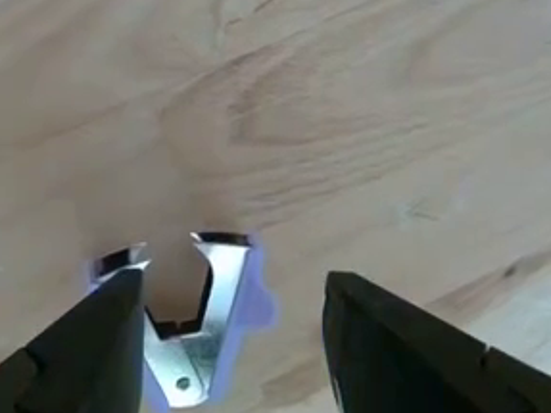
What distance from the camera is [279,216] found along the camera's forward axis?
17.9cm

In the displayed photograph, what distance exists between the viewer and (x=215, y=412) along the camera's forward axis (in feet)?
0.632

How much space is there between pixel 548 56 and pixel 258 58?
3.42 inches

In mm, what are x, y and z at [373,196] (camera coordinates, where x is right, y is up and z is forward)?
(27, 3, 188)

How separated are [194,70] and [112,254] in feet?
0.179

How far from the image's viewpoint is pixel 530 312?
220mm

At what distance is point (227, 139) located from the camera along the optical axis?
168 millimetres

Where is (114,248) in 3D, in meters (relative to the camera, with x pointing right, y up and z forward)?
(-0.044, -0.012, 0.166)

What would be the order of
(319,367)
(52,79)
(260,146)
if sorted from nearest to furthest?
(52,79), (260,146), (319,367)

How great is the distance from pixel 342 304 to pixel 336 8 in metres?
0.096

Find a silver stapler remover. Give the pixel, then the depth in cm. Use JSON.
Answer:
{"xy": [196, 327], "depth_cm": 16.5}

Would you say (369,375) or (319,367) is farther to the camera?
(319,367)

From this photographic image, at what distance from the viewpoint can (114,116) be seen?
15.6 cm

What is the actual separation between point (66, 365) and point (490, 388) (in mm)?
46

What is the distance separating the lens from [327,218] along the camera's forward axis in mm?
185

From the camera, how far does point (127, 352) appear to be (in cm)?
8.5

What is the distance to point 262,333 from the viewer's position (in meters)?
0.190

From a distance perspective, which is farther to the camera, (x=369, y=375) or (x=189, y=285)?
(x=189, y=285)
